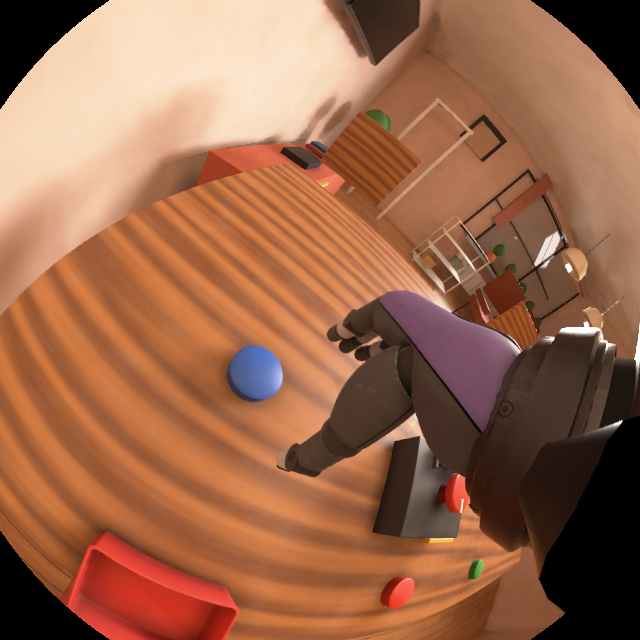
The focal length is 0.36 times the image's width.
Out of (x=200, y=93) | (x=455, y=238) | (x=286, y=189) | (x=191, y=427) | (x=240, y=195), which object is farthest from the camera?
(x=455, y=238)

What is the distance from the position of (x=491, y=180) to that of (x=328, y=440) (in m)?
4.323

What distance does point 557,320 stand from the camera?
10.289 ft

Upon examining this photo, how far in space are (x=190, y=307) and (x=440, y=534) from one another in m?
0.475

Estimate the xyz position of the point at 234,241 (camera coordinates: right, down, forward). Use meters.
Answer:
(-0.133, -0.122, 0.329)

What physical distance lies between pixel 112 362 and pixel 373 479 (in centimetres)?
34.5

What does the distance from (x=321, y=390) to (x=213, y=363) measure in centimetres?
14.0

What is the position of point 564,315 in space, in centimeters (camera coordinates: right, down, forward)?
(533.8, -9.8, 299.4)

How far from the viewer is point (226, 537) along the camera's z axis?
0.448 feet

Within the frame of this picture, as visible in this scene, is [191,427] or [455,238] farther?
[455,238]

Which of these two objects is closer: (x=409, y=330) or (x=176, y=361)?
(x=409, y=330)

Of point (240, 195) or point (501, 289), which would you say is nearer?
point (240, 195)

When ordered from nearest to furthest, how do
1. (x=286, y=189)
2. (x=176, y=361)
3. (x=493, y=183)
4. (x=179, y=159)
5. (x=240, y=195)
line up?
(x=176, y=361)
(x=240, y=195)
(x=286, y=189)
(x=179, y=159)
(x=493, y=183)

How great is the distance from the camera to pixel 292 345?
30.0 cm

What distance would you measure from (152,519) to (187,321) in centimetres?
21.2

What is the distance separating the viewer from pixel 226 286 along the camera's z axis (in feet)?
0.929

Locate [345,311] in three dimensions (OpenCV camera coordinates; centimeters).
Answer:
(4.4, -1.5, 40.0)

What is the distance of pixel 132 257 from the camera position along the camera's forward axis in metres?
0.215

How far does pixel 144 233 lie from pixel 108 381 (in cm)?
20.3

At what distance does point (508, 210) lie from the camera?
8.314 ft

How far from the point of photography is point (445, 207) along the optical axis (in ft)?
10.293

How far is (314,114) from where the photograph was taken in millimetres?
1673

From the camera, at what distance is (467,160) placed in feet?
8.127
